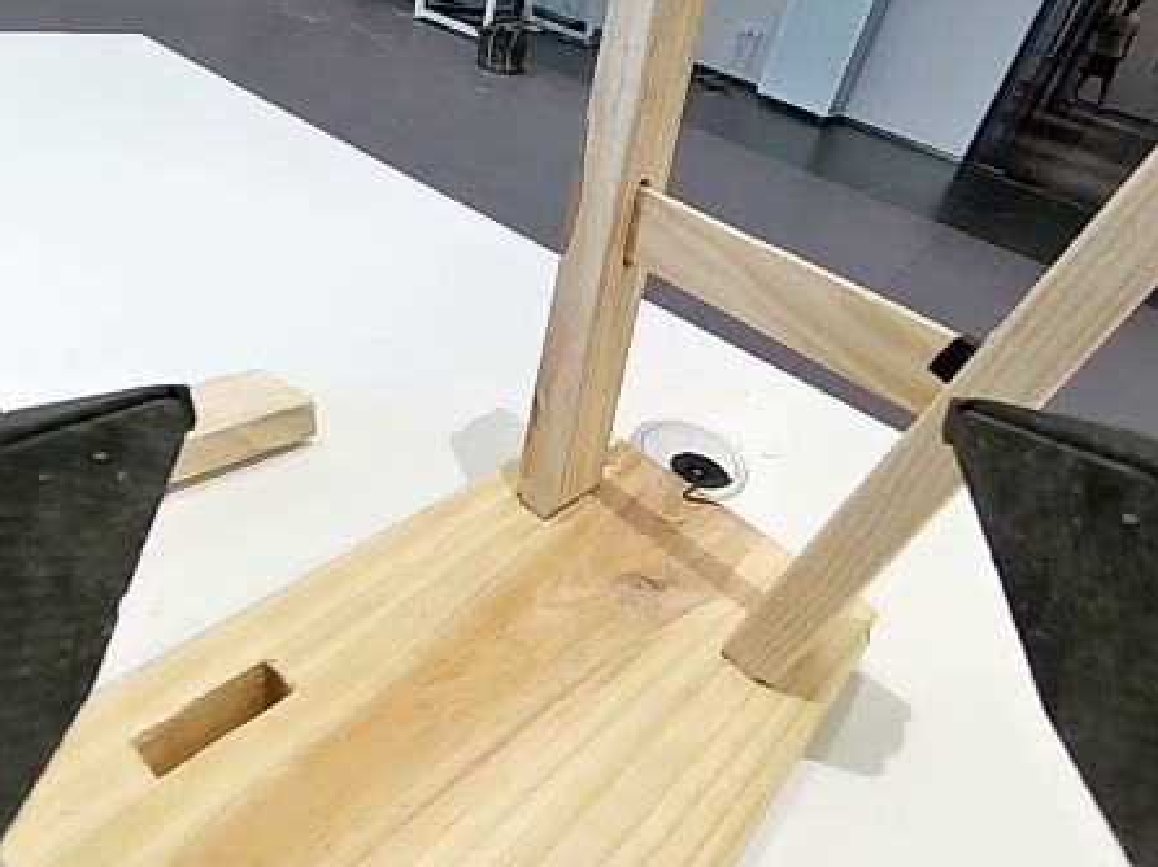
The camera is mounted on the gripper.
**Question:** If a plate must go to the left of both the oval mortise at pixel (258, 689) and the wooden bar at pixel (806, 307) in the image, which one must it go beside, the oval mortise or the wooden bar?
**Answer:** the oval mortise

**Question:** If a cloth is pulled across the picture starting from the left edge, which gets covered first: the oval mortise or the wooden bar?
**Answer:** the oval mortise

